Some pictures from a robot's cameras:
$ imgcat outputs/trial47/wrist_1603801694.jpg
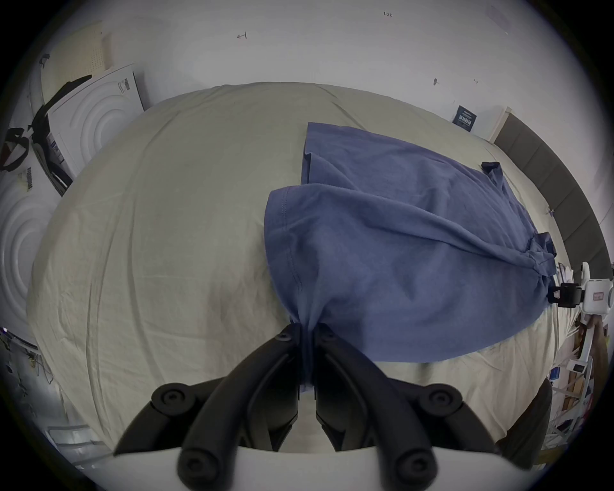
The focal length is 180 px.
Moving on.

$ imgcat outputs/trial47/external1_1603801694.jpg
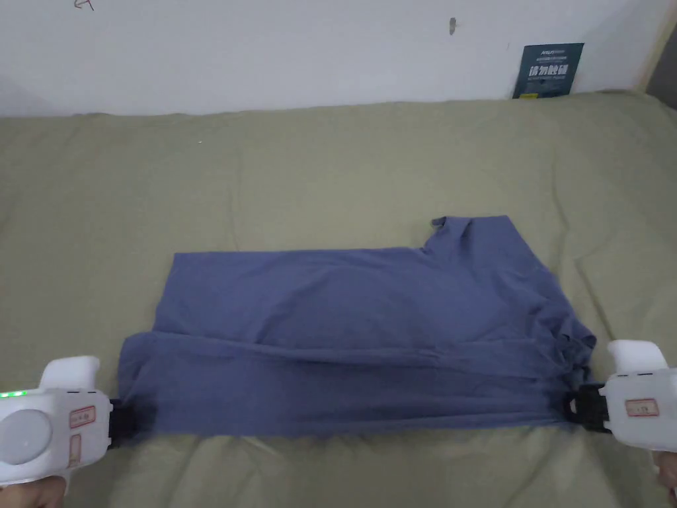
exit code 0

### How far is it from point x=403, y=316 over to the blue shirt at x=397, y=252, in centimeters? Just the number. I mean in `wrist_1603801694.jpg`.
6.5

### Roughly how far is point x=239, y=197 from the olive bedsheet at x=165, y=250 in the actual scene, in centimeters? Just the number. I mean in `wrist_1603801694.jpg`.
9.6

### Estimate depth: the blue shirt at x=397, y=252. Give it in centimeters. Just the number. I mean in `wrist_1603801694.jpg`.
16.8

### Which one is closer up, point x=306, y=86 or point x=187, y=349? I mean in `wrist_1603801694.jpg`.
point x=187, y=349

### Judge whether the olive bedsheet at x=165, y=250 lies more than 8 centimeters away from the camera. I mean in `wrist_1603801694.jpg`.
yes

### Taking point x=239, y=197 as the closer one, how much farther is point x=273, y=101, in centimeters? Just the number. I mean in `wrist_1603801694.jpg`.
18.0

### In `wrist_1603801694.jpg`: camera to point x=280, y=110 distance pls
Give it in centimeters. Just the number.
32.5

